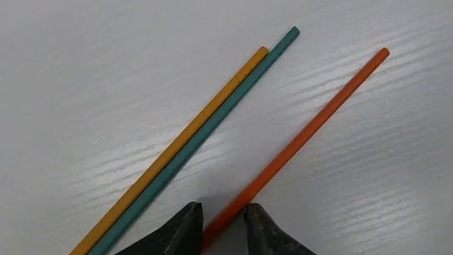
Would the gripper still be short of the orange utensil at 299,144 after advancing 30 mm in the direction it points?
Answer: No
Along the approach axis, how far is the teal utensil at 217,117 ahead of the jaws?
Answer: 3 cm forward.
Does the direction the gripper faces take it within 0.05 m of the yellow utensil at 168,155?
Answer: Yes
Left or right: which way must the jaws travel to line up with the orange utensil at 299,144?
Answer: Going by the photo, right.
